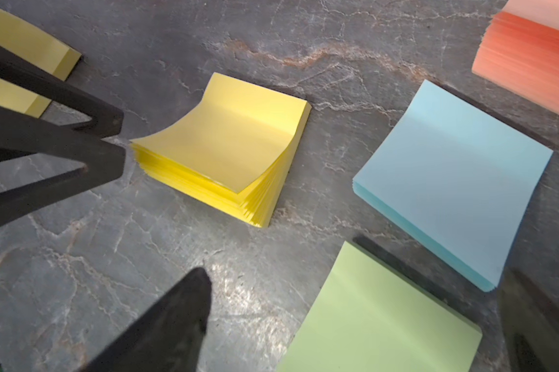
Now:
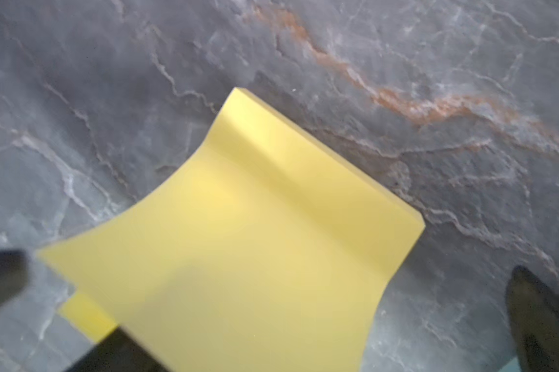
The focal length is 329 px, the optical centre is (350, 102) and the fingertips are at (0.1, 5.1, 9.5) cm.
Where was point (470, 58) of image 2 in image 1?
[322, 32]
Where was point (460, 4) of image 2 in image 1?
[313, 13]
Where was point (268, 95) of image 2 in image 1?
[232, 75]
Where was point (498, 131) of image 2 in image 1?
[341, 57]
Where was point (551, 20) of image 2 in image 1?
[353, 6]
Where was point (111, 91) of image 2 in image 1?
[159, 102]
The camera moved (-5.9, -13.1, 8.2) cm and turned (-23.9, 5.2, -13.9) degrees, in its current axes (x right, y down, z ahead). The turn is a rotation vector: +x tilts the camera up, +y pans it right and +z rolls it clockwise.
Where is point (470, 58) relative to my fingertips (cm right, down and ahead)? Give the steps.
Match in image 1: (322, 32)
Lens distortion: small
Without the rotation = (322, 32) rotated by (23.9, -5.2, 13.9) degrees = (323, -147)
Shift in y = -147 - 58 = -205 px
Pixels from centre = -147 - 102 = -249 px
Depth = (focal length * move down - pixels from centre * move ahead) / shift = (329 * (-13.1) - (-249) * 8.2) / (-205) = (-4309.9 - (-2041.8)) / (-205) = -2268.1 / (-205) = 11.1 cm
Right of the camera = (x - centre x) * depth / focal length = (470 - 350) * 11.1 / 329 = 4.0 cm
Down from the camera = (y - centre y) * depth / focal length = (58 - 102) * 11.1 / 329 = -1.5 cm
From the fingertips = (right, down, depth) - fingertips = (4.0, -1.5, 11.1) - (0.1, 5.1, 9.5) = (3.9, -6.6, 1.6) cm
Is that point where the fingertips would close? no
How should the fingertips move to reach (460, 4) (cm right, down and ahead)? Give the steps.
Match in image 1: (313, 13)
Lens distortion: small
Without the rotation = (313, 13) rotated by (23.9, -5.2, 13.9) degrees = (317, -179)
Shift in y = -179 - 4 = -183 px
Pixels from centre = -179 - 102 = -281 px
Depth = (focal length * move down - pixels from centre * move ahead) / shift = (329 * (-13.1) - (-281) * 8.2) / (-183) = (-4309.9 - (-2304.2)) / (-183) = -2005.7 / (-183) = 11.0 cm
Right of the camera ~ 3.7 cm
Down from the camera ~ -3.1 cm
From the fingertips = (right, down, depth) - fingertips = (3.7, -3.1, 11.0) - (0.1, 5.1, 9.5) = (3.6, -8.2, 1.5) cm
Is that point where the fingertips would close? no
